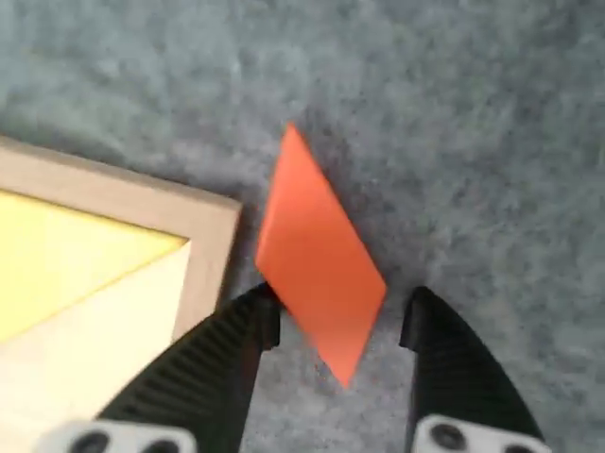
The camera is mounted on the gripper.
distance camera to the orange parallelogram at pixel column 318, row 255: 4 inches
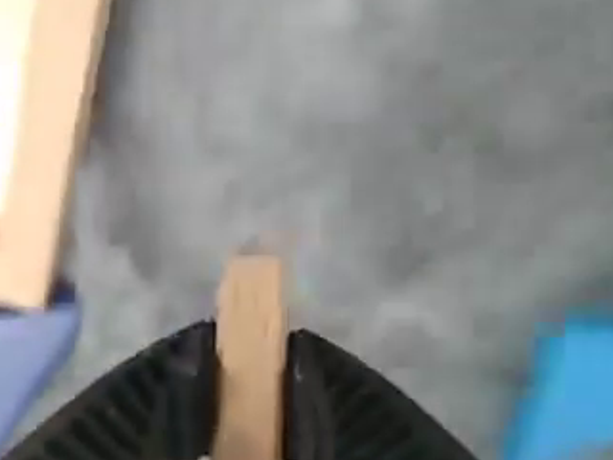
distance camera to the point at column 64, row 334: 6 inches
